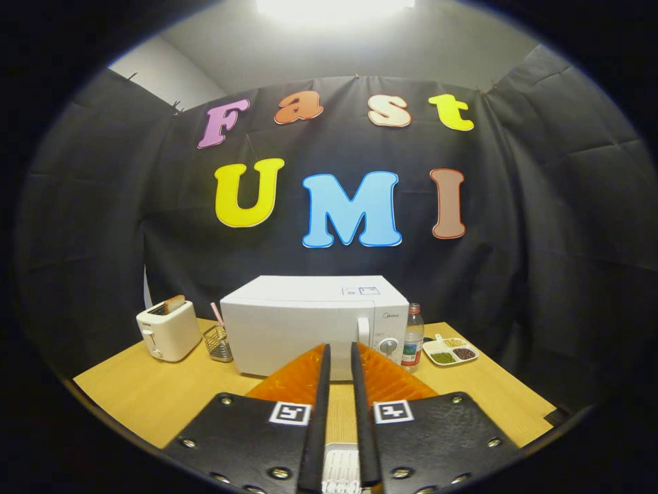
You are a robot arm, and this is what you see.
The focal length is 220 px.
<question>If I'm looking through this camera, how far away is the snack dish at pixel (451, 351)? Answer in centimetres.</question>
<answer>about 51.7 cm</answer>
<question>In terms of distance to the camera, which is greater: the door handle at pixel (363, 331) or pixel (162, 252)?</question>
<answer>pixel (162, 252)</answer>
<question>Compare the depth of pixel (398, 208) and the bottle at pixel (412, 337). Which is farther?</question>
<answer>pixel (398, 208)</answer>
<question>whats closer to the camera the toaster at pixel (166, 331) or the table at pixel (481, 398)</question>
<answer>the table</answer>
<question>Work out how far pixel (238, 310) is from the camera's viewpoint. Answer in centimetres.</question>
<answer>about 43.3 cm</answer>
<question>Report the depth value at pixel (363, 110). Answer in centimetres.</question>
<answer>about 78.7 cm</answer>
